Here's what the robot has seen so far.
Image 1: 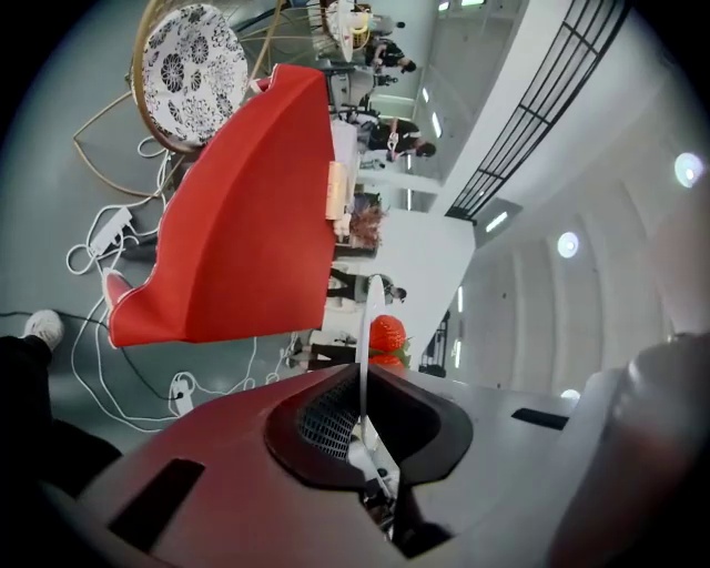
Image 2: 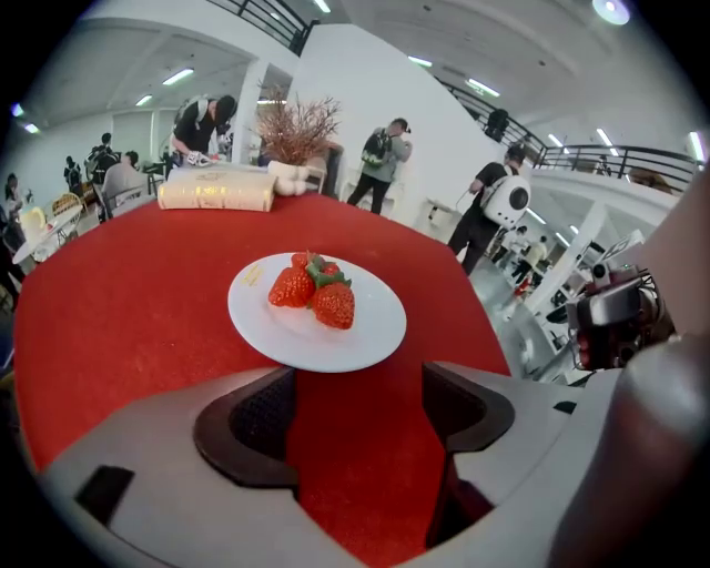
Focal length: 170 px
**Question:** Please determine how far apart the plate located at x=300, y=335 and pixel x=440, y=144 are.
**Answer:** 3.29 metres.

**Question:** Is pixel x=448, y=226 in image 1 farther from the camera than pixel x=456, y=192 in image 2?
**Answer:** Yes.

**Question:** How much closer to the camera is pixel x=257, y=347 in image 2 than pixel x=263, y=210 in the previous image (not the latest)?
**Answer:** 0.16 metres.

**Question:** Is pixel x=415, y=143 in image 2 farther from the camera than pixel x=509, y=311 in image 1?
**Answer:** No.

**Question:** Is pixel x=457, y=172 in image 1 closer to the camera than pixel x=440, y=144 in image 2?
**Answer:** No.

